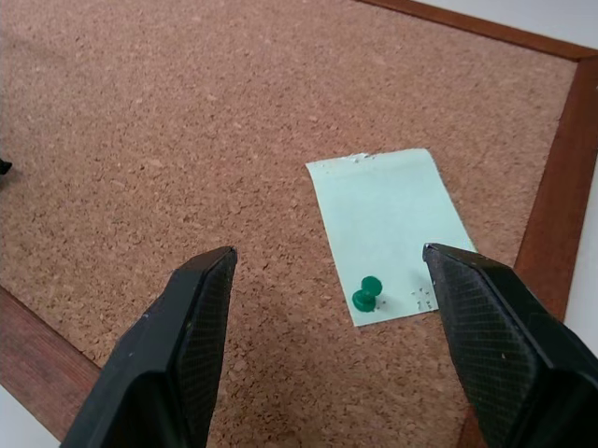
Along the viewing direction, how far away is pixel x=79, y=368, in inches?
4.1
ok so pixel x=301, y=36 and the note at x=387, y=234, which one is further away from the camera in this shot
pixel x=301, y=36
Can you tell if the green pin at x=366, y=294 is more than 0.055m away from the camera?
Yep
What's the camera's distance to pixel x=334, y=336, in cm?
11.2
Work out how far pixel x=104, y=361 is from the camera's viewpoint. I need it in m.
0.106
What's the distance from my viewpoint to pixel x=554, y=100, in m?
0.184
